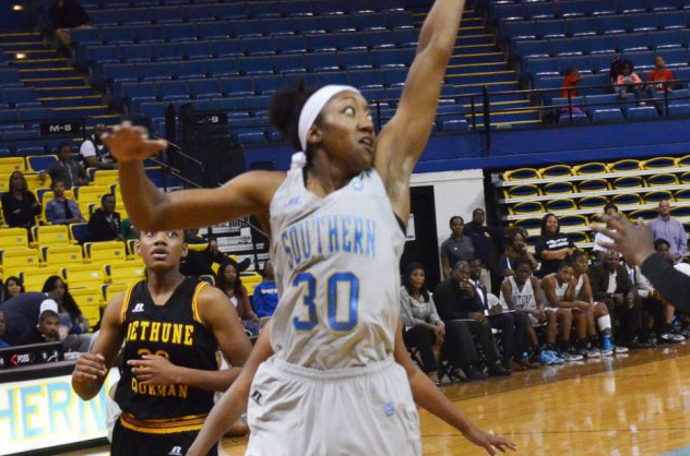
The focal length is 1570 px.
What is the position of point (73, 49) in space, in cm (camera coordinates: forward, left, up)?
(2463, 418, 275)

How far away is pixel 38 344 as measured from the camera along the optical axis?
13.5 metres

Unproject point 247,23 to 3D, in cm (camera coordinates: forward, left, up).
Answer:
(2516, 154, 324)

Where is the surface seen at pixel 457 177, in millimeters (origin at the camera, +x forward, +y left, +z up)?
(21490, -1545, 694)

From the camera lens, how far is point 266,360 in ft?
14.1

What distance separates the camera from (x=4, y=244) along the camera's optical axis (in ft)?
56.7

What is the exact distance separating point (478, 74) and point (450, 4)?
20987 mm

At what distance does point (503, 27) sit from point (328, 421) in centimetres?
2228

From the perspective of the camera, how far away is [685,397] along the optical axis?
13.1 m

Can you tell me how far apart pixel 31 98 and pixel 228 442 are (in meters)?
10.7

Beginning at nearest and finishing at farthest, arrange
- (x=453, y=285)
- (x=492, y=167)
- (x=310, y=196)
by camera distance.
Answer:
(x=310, y=196)
(x=453, y=285)
(x=492, y=167)

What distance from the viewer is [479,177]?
21.6 meters

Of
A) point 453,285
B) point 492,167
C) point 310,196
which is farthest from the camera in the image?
point 492,167

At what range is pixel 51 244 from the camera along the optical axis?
57.2 ft

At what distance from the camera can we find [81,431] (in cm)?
1342

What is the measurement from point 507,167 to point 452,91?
8.85ft

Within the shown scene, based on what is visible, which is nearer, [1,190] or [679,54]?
[1,190]

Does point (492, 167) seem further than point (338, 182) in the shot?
Yes

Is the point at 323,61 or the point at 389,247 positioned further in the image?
the point at 323,61

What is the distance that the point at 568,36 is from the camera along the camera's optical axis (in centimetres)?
2534

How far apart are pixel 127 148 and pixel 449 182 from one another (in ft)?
57.8

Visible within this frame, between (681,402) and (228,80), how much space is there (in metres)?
12.0

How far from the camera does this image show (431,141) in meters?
22.1
